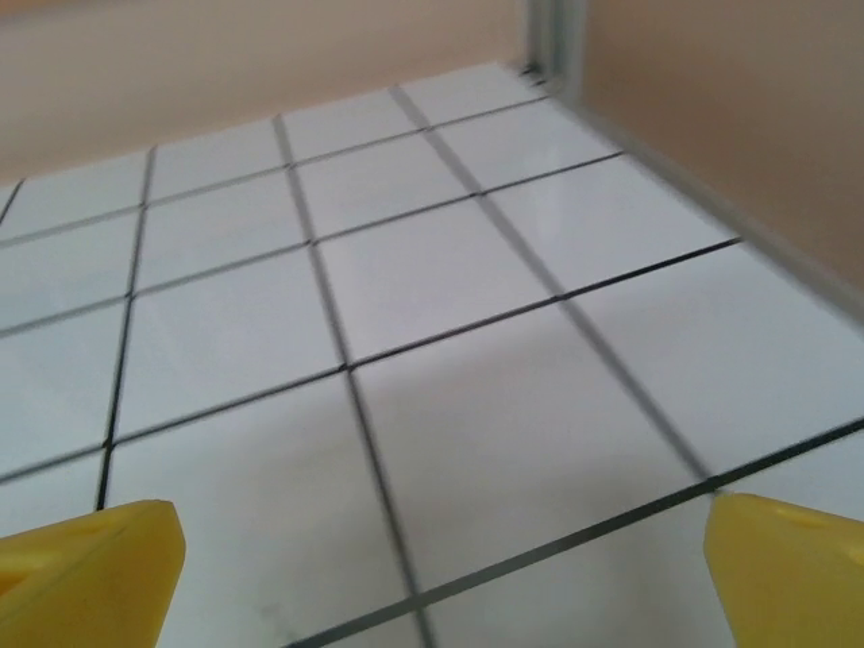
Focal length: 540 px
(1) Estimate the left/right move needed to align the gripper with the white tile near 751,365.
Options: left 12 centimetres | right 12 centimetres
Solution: right 12 centimetres
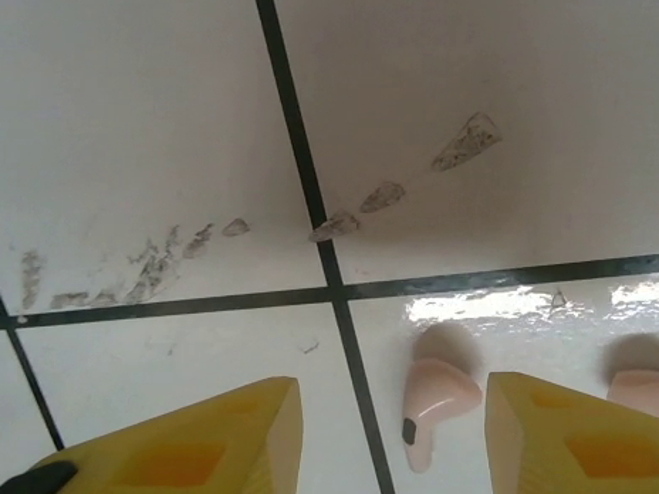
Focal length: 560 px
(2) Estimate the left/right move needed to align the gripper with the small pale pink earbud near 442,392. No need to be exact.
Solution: Right 1 centimetre.
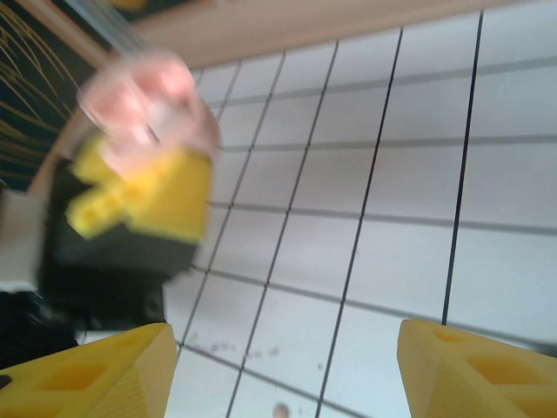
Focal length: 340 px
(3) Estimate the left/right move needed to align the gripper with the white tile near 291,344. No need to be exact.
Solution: Right 1 centimetre.
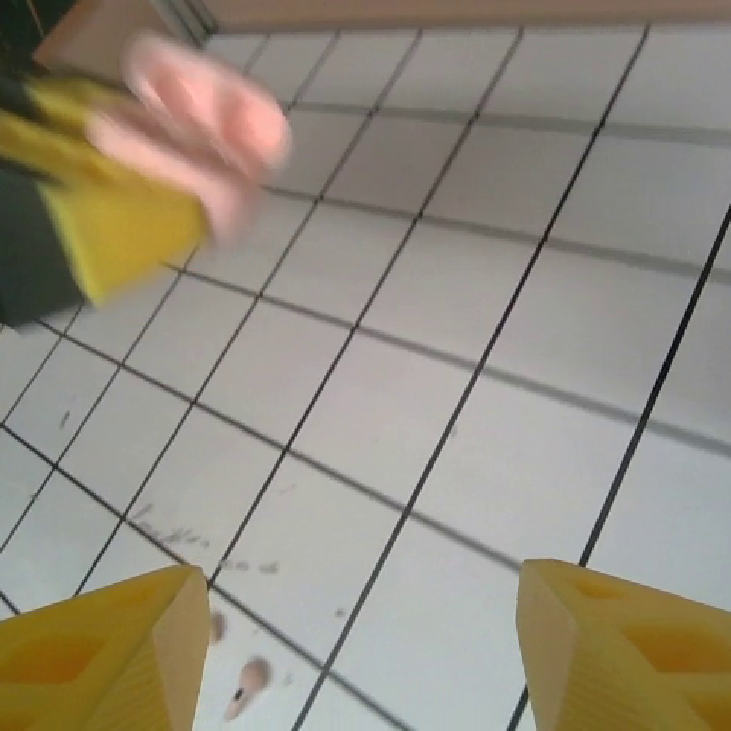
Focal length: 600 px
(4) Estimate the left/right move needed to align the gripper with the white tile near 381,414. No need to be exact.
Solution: Right 2 centimetres.
